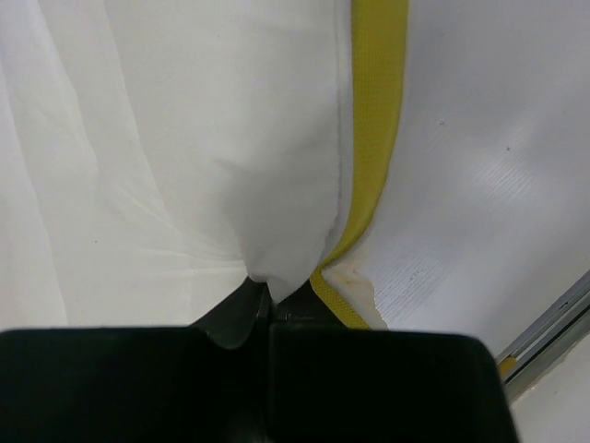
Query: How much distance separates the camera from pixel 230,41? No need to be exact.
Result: The z-distance from the camera to pixel 230,41 is 27 cm.
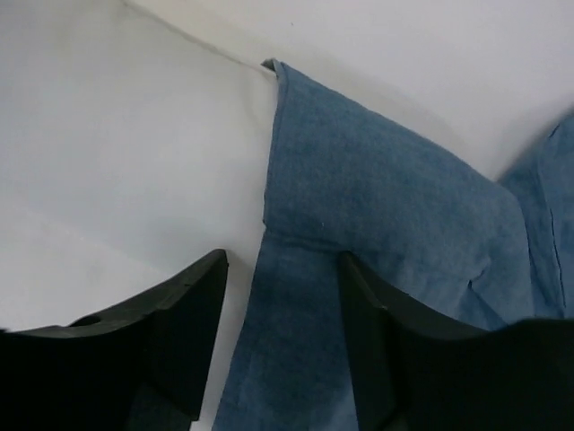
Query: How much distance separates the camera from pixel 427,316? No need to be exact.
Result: The z-distance from the camera to pixel 427,316 is 8 cm.
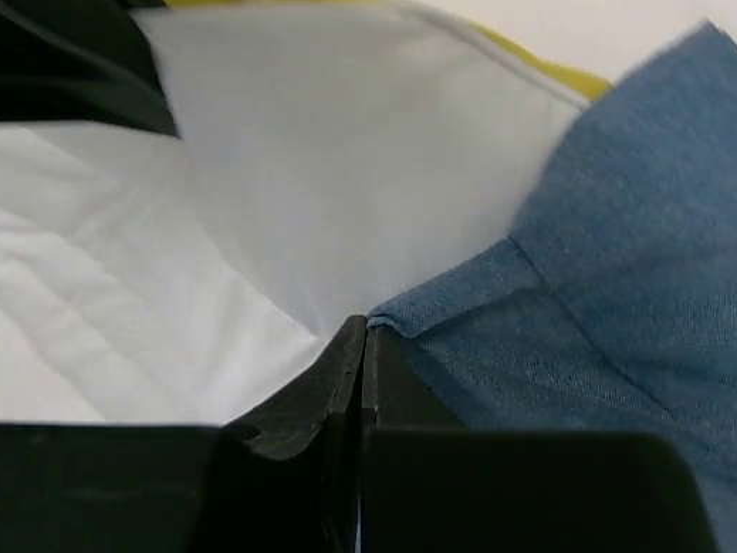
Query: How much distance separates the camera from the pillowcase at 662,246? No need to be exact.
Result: The z-distance from the camera to the pillowcase at 662,246 is 27 cm.
